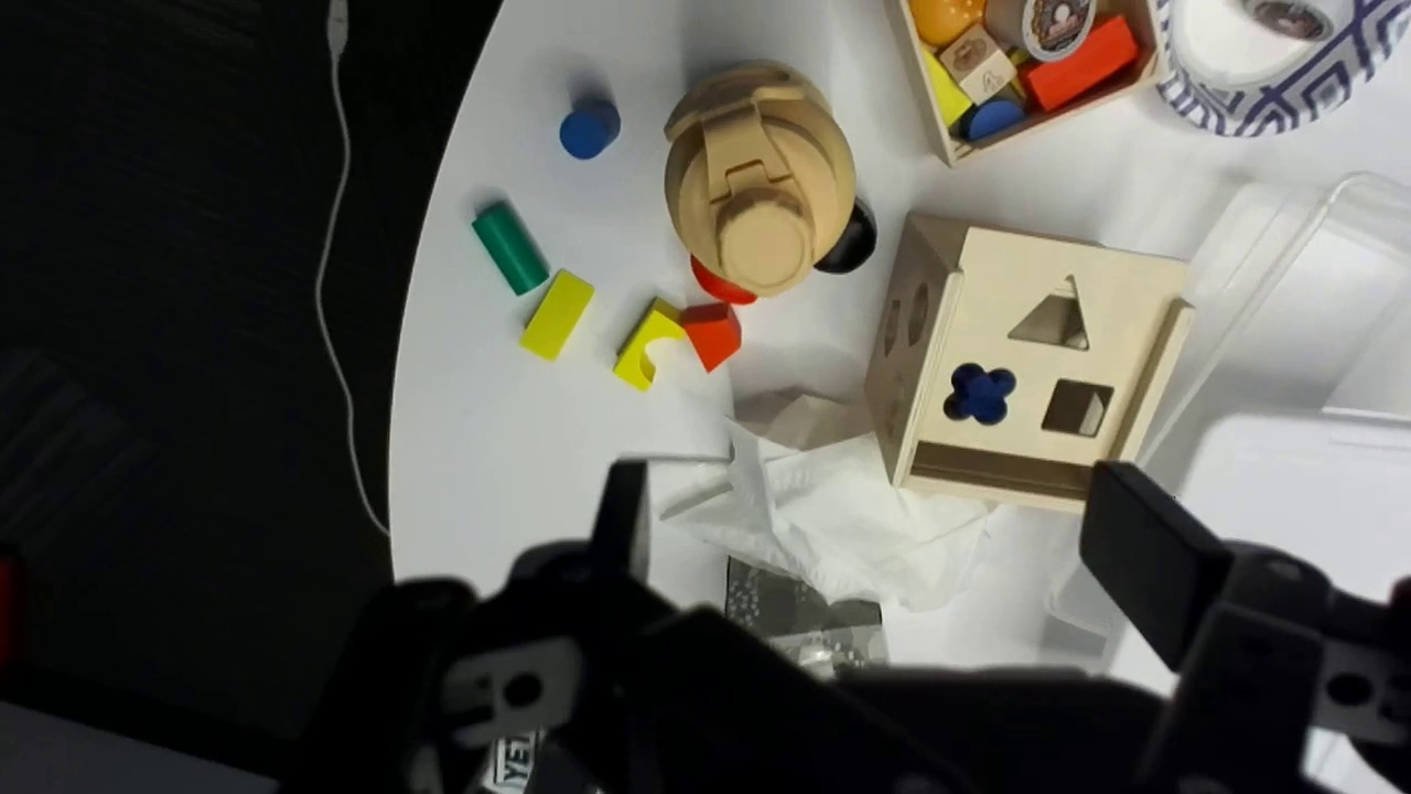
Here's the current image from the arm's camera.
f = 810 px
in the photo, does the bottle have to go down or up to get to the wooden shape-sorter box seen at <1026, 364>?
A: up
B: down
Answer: B
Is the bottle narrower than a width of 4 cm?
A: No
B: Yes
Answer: A
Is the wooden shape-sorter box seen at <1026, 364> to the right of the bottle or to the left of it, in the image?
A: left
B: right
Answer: B
